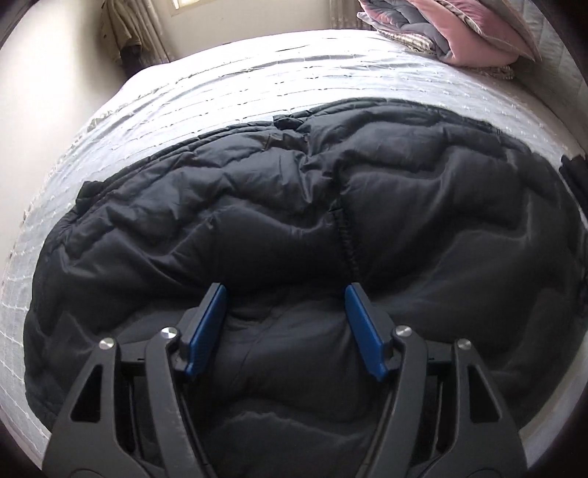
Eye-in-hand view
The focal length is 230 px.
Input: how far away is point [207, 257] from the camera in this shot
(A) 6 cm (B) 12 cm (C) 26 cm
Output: B
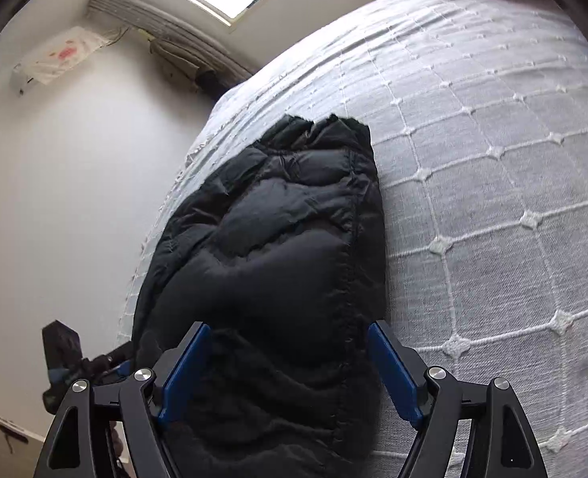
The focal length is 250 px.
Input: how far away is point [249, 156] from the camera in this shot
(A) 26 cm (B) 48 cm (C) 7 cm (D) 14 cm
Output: A
